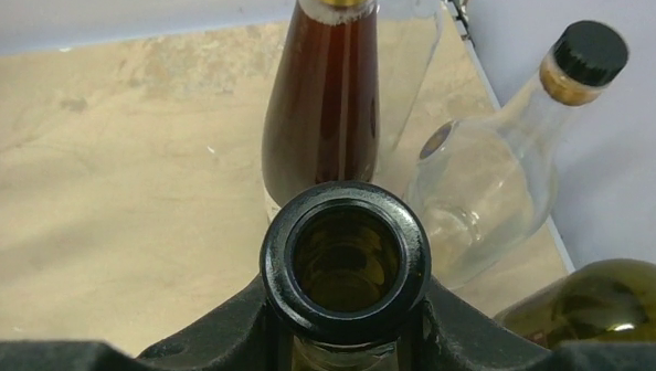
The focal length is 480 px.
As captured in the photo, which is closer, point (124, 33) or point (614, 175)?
point (614, 175)

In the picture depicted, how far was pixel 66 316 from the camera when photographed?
371 mm

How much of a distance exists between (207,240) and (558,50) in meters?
0.306

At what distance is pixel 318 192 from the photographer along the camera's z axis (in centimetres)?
10.9

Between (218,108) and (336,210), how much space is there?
381mm

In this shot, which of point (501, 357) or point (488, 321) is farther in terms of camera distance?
point (488, 321)

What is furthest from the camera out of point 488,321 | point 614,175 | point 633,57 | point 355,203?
point 614,175

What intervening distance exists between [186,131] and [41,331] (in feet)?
0.661

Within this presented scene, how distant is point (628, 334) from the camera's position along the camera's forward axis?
191 mm

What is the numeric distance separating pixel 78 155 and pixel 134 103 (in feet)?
0.227

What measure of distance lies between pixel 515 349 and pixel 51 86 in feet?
1.642

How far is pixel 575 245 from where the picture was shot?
18.15 inches

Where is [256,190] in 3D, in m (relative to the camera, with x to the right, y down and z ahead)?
(-0.063, 0.005, 0.431)

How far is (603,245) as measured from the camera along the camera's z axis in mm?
426

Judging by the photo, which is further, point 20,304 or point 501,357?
point 20,304

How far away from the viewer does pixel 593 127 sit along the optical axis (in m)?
0.419

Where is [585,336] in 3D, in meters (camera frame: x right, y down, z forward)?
(0.115, 0.067, 0.204)

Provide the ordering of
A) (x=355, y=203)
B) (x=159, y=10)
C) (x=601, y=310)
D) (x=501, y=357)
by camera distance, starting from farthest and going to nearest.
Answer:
(x=159, y=10) → (x=601, y=310) → (x=355, y=203) → (x=501, y=357)

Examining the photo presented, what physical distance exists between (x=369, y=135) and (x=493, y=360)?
0.204 meters

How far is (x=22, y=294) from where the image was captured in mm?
377

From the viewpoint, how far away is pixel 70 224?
15.93 inches

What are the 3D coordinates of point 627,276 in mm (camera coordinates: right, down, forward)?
(134, 41, 204)

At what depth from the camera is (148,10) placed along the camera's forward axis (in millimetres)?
484
